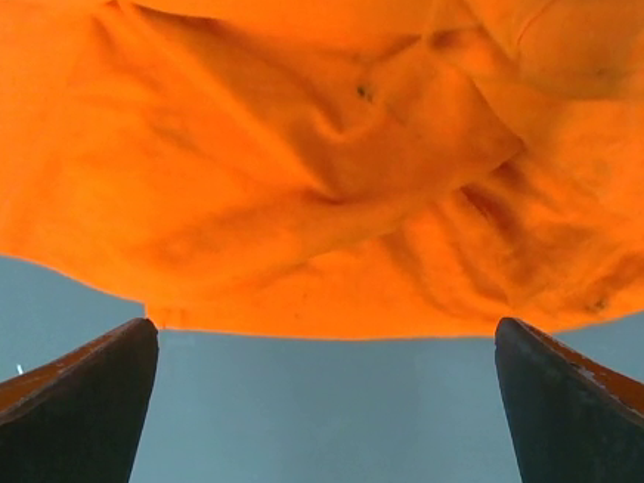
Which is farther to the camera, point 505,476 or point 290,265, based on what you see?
point 505,476

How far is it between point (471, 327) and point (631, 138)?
3.74 inches

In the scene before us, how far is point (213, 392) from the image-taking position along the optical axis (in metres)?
0.288

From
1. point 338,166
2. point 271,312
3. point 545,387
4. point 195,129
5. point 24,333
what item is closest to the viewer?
point 545,387

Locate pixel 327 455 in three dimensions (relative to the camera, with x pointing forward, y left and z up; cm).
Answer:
(27.9, -0.3, -10.4)

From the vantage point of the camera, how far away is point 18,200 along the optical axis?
263 millimetres

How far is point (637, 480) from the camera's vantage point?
79 mm

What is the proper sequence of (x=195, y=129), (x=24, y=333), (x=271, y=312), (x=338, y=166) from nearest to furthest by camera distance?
1. (x=338, y=166)
2. (x=195, y=129)
3. (x=271, y=312)
4. (x=24, y=333)

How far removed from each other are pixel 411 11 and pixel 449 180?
61 millimetres

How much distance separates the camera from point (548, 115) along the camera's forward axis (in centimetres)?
18.2

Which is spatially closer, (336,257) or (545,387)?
(545,387)

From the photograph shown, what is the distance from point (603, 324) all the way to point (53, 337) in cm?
26.8

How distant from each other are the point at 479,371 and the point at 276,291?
9.5cm

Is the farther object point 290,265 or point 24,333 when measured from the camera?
point 24,333

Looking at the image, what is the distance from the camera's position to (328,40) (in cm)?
21.5

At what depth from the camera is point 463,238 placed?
226 millimetres

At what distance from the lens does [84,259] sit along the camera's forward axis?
26.5 cm

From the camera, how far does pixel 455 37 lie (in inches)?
7.50

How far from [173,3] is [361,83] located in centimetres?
8.0

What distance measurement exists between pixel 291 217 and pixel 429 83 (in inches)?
2.77

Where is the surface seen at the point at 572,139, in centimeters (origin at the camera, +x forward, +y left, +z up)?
(18.1, -7.9, 3.2)

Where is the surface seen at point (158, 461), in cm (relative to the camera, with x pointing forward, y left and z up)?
(31.0, 8.8, -11.8)

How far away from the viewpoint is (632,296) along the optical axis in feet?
0.692
